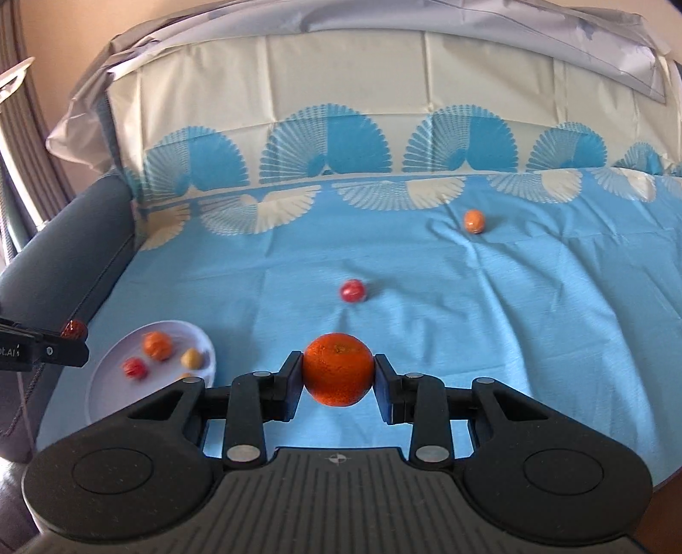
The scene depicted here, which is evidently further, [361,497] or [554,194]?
[554,194]

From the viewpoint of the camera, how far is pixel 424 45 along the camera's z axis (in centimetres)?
51.7

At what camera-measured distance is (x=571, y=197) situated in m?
0.54

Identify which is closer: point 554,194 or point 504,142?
point 554,194

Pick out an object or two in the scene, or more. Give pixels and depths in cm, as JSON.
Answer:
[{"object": "round orange", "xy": [337, 369], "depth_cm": 12.6}, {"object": "blue cloth", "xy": [491, 323], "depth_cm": 35.4}]

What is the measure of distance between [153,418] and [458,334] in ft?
1.11

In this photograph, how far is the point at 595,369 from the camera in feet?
0.88

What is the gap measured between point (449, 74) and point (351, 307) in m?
0.53

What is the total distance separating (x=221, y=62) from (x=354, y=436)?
702 millimetres

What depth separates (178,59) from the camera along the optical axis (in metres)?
0.51

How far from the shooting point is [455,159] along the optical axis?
0.64m

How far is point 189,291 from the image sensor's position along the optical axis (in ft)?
1.58

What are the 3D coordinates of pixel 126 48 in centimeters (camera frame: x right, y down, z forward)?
(-51.9, -56.3, 49.5)

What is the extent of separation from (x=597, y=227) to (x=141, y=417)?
2.209ft

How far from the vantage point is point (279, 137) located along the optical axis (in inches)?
24.22

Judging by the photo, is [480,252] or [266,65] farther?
[266,65]

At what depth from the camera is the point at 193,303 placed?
461mm

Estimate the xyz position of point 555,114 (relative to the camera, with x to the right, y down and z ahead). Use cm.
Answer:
(50.2, -38.5, 55.7)
